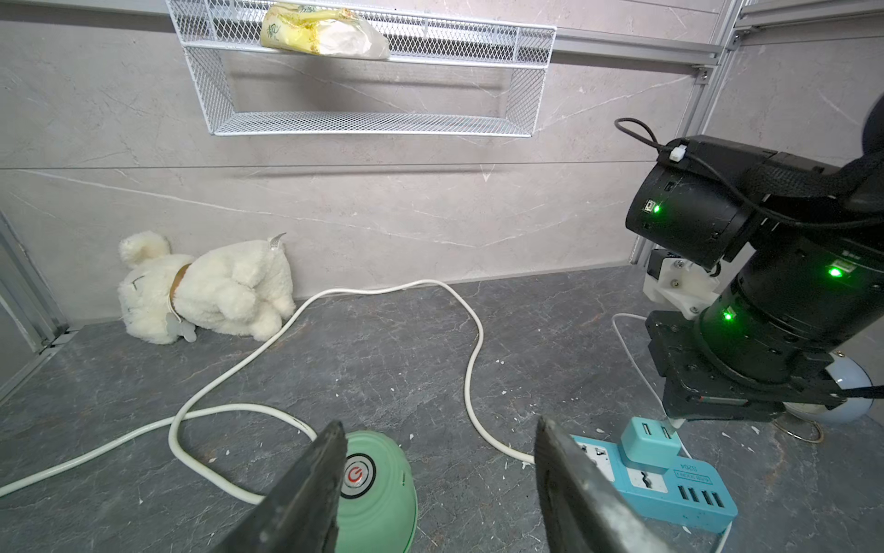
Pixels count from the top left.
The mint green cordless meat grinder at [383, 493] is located 166mm from the end effector's fingertips.
